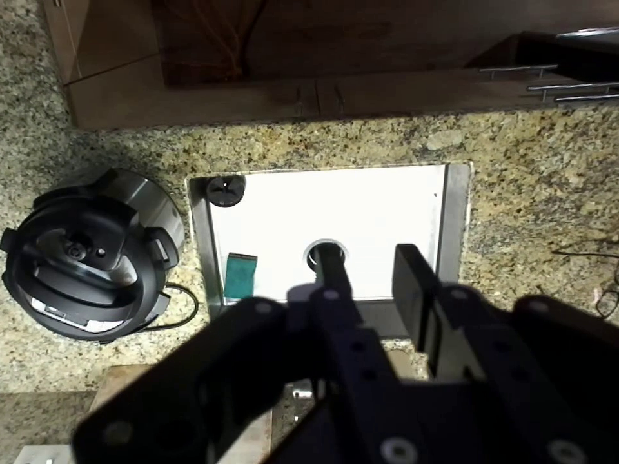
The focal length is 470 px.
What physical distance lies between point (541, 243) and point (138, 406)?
97.5 centimetres

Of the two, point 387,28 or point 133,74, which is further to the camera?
point 387,28

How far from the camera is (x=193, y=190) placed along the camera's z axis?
2.987ft

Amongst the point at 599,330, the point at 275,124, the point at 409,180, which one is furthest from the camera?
the point at 409,180

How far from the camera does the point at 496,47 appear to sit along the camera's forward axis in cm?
157.4

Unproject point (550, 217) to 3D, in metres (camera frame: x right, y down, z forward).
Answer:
(0.450, -0.027, 0.912)

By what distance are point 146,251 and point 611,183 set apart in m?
0.82

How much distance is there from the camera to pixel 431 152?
2.791ft

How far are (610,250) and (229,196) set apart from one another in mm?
766

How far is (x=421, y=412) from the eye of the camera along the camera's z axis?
8.9 cm

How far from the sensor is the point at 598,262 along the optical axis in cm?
95.8

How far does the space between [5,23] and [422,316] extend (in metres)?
0.87

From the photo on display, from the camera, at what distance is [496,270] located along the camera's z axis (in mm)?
960

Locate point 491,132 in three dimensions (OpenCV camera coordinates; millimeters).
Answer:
(314, -173, 839)

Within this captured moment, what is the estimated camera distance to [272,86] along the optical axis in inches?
53.63

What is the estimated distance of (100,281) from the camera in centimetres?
66.3

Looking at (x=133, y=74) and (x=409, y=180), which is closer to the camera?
(x=409, y=180)

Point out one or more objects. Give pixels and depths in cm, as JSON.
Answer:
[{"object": "speckled countertop", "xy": [547, 193], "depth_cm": 89.1}, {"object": "bright sink", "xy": [334, 207], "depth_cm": 107.5}, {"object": "black-lidded cooker", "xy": [92, 261], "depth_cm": 64.2}]
